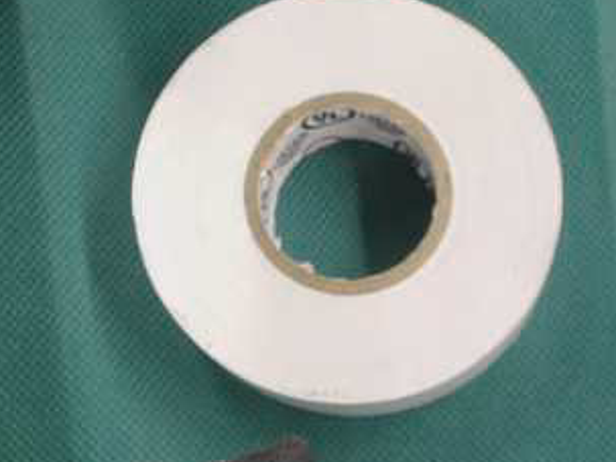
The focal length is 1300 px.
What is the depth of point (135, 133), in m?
0.247
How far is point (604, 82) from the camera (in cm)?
25.2
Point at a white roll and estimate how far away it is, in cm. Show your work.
Position in the image: (320, 70)
Endpoints: (161, 97), (535, 299)
Span in the image = sqrt((535 - 161)**2 + (299 - 97)**2) = 425 px
True span ~ 7.5 cm
Distance from the camera = focal length * true span / span in the image = 1300 * 7.5 / 425 = 22.9 cm
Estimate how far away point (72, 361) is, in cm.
24.1
